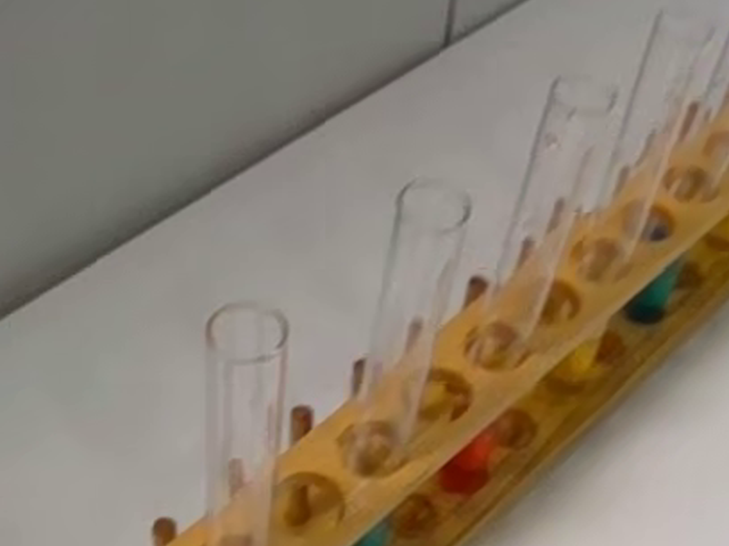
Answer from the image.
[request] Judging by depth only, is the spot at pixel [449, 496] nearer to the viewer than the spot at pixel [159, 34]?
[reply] yes
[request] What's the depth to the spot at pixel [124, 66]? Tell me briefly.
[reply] From the lens, the spot at pixel [124, 66] is about 492 millimetres away.
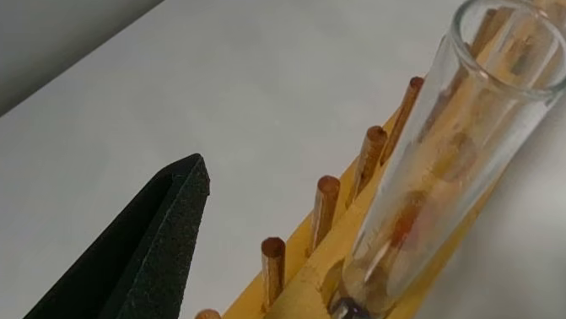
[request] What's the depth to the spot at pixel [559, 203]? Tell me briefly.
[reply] From the lens, the spot at pixel [559, 203] is about 266 millimetres away.
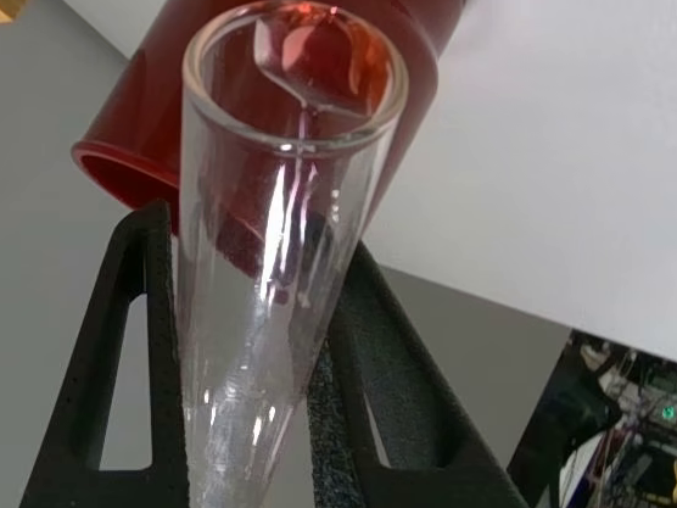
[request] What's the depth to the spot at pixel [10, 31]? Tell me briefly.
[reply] From the lens, the spot at pixel [10, 31] is about 358 millimetres away.
